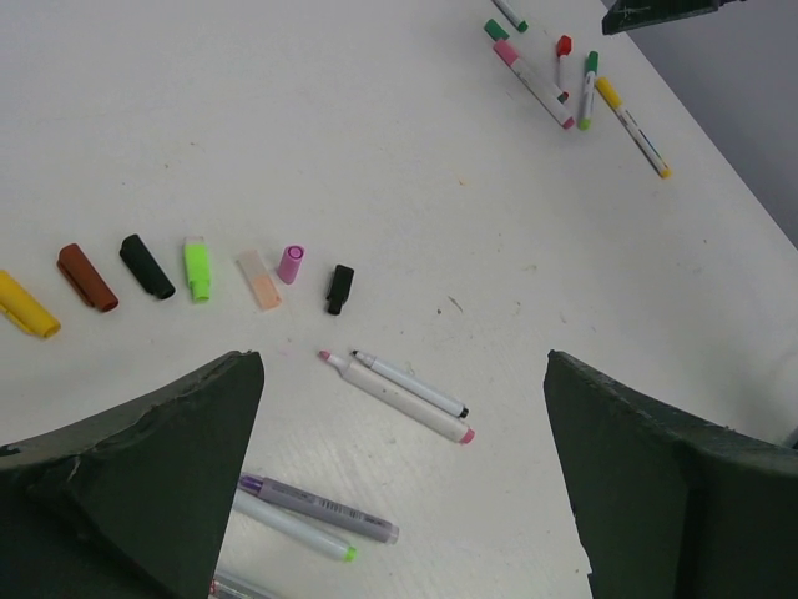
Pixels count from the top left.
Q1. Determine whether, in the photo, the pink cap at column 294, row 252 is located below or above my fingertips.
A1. above

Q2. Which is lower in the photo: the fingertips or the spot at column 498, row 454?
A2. the spot at column 498, row 454

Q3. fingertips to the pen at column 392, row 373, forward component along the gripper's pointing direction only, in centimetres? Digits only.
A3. 8.5

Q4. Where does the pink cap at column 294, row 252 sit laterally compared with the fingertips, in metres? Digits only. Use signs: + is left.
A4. 0.066

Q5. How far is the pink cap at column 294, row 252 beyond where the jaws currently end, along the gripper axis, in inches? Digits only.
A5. 5.2

